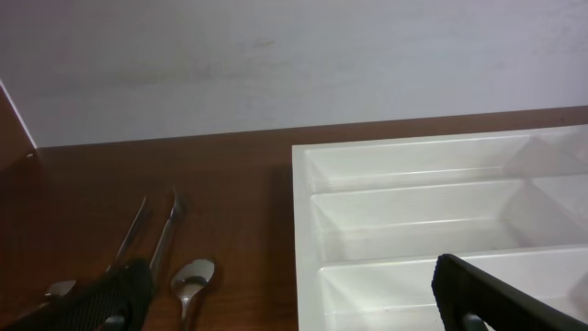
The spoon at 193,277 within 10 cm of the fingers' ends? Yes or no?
No.
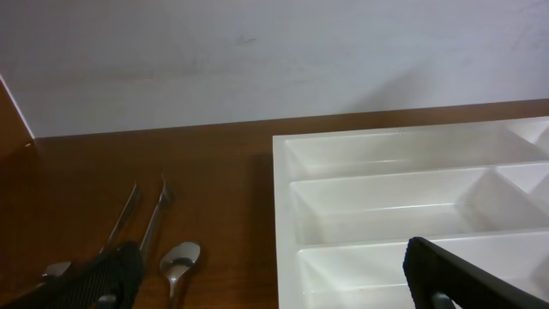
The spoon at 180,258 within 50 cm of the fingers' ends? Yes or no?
Yes.
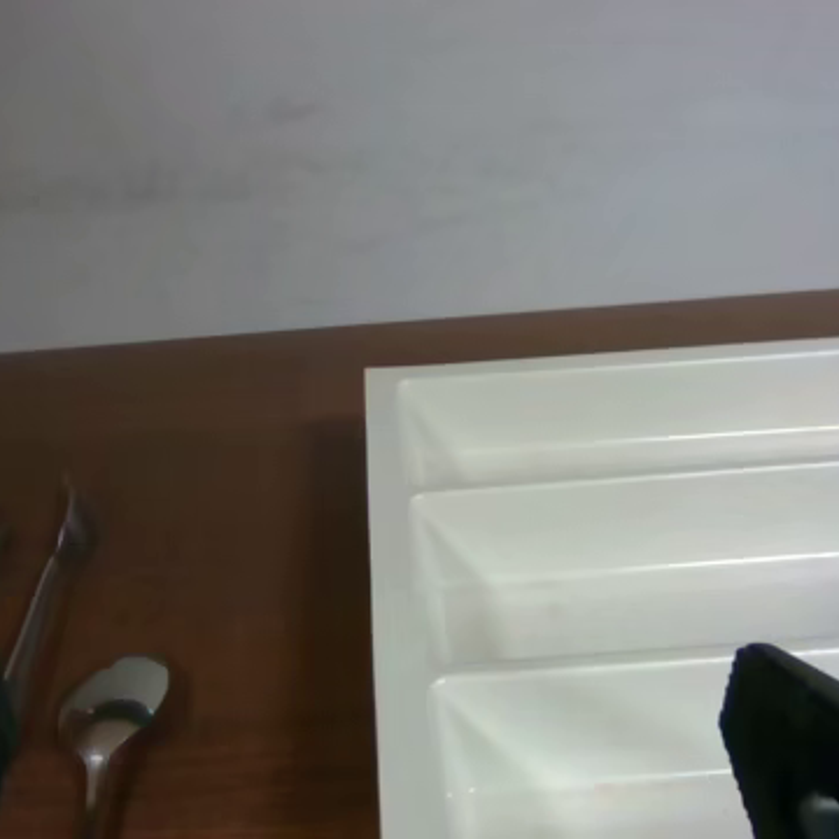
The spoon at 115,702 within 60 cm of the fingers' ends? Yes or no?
Yes.
